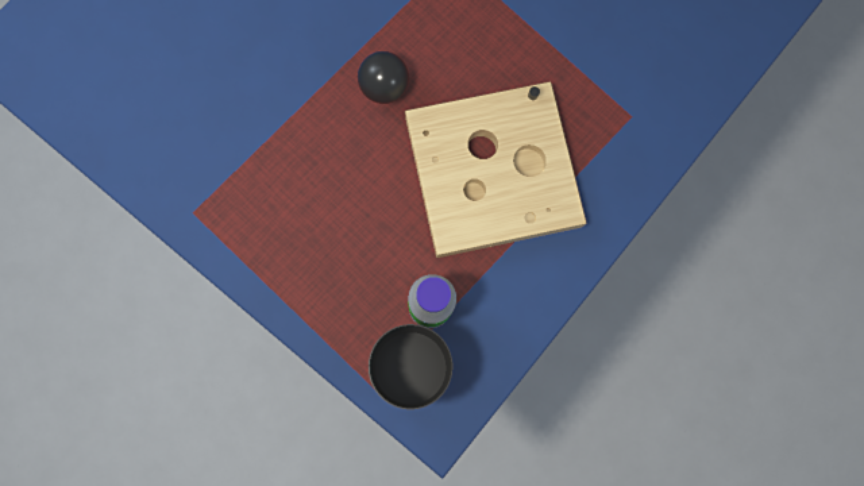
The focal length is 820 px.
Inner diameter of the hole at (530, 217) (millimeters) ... 12
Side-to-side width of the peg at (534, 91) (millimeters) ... 11
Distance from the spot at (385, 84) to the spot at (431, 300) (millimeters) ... 240
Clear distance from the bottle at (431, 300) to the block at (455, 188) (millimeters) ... 28
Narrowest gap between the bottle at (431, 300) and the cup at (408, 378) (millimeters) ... 6
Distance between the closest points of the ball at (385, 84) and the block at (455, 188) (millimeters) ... 15
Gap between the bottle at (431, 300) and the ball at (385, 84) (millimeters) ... 190
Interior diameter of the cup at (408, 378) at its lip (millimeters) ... 72
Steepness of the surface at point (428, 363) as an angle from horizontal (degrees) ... 0
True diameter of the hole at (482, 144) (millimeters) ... 32
